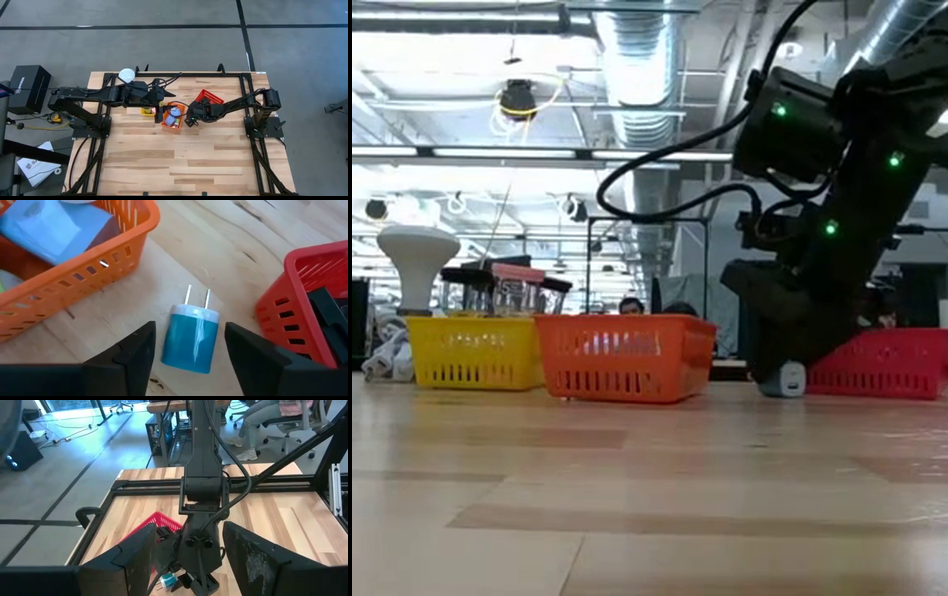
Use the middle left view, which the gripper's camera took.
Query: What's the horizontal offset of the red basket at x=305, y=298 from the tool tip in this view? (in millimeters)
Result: It comes to 47 millimeters to the right.
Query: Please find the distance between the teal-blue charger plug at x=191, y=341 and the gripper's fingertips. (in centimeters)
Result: About 0.7 centimeters straight-line.
